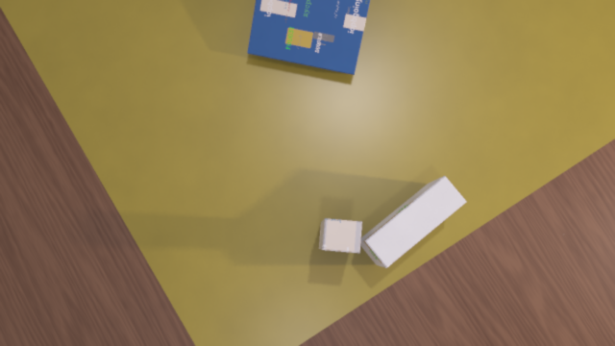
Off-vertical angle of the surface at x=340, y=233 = 90°
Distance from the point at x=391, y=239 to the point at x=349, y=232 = 3 cm
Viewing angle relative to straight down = 8°
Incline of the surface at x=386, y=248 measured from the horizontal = 0°
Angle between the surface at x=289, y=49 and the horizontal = 21°
